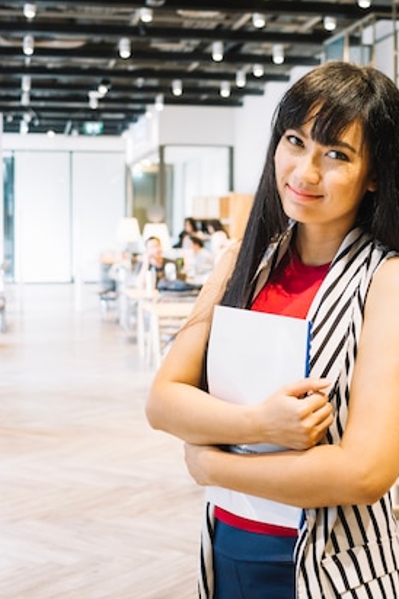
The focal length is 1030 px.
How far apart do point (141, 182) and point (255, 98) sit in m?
7.94

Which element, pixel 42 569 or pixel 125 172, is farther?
pixel 125 172

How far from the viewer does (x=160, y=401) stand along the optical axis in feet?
5.19

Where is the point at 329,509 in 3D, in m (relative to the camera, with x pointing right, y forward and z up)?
(0.18, 1.41, -0.29)

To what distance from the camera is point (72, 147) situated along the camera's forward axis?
29.7m

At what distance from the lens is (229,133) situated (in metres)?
22.4

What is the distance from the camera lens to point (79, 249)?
29.4m

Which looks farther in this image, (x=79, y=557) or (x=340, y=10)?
(x=340, y=10)

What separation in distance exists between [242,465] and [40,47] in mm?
15706

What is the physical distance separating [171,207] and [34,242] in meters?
5.36

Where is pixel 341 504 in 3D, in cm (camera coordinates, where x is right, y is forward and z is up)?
(19, 139, -28)

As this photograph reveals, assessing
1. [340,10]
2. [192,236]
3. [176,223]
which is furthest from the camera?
[176,223]

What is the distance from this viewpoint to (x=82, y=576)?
4.50 metres

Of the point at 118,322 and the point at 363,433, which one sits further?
the point at 118,322

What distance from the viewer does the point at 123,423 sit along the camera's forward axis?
8086 millimetres

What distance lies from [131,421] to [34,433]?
832mm

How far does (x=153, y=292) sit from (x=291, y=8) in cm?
387

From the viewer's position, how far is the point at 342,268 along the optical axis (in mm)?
1499

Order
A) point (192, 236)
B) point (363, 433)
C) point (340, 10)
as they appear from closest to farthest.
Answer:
point (363, 433)
point (340, 10)
point (192, 236)

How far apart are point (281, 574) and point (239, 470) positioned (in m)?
0.17

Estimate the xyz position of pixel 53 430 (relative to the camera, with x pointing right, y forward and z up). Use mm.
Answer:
(-1102, 7799, -988)

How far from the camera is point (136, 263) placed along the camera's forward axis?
710 inches

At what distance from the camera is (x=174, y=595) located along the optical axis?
4238 millimetres
